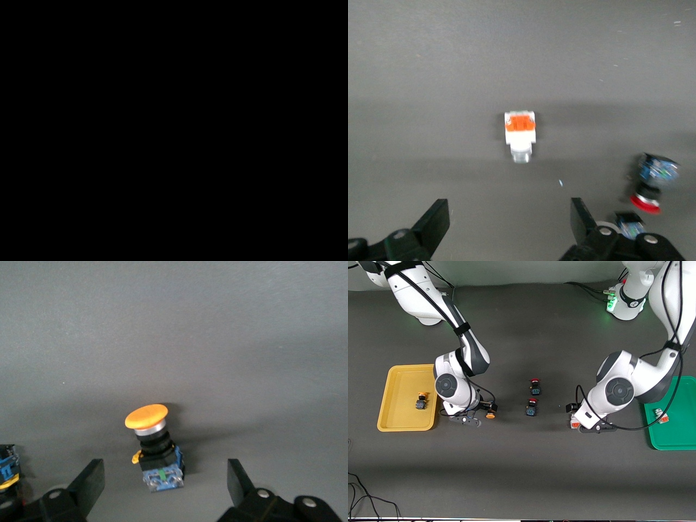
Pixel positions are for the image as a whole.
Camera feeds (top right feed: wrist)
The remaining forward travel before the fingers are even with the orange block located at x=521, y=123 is 93 mm.
